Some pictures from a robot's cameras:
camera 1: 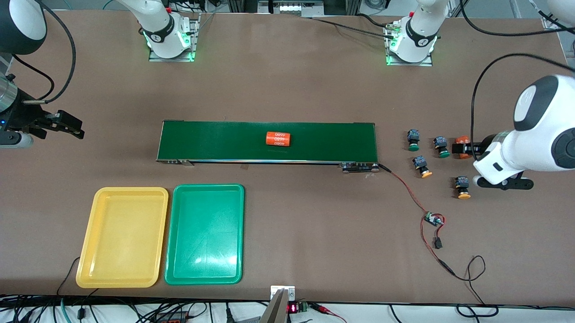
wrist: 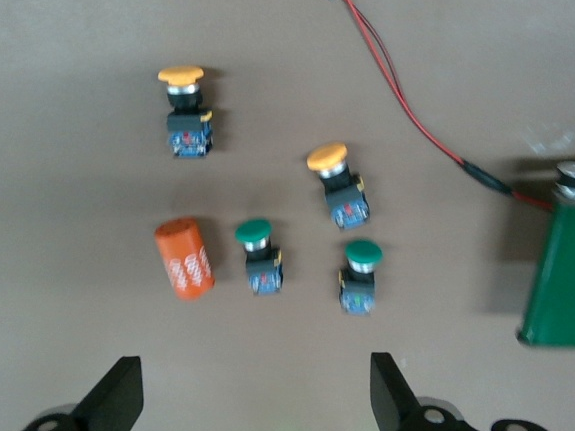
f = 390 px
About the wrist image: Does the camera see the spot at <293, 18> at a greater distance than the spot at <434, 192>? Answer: no
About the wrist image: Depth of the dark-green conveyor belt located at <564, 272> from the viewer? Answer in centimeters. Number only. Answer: 33.7
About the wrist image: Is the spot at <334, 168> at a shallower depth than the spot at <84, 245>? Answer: yes
